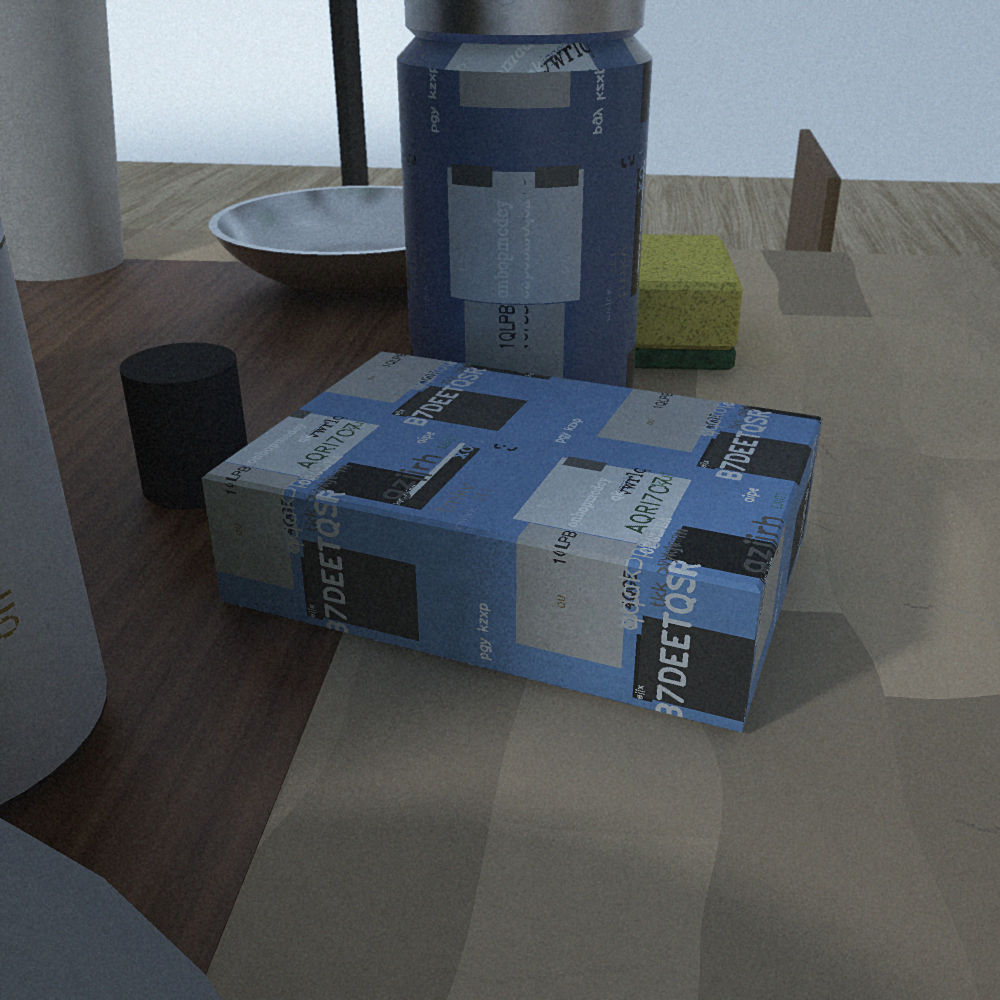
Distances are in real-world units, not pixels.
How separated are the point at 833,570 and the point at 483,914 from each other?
11.3 cm

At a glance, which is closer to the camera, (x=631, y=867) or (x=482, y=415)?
(x=631, y=867)

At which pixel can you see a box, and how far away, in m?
(527,527), 0.178 m

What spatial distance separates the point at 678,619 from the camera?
6.68 inches

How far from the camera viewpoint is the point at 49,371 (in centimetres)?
32.0

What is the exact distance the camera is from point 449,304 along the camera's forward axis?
252mm

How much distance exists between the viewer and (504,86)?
224 millimetres

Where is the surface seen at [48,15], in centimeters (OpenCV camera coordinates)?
(-15.3, -16.4, 35.8)

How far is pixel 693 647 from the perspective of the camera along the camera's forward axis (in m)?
0.171

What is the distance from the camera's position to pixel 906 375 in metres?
0.315

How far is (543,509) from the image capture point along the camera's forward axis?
0.603 feet

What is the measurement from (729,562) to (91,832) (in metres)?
0.106

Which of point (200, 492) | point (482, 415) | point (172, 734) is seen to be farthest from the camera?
point (200, 492)

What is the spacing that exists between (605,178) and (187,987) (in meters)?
0.199

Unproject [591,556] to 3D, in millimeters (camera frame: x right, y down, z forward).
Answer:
(15, 9, 171)

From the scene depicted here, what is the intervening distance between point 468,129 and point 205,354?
7.8cm

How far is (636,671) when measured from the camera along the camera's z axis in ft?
0.583

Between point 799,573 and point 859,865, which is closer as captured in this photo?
point 859,865

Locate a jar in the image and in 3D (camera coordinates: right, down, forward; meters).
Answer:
(525, 183), at (0.006, -0.070, 0.233)
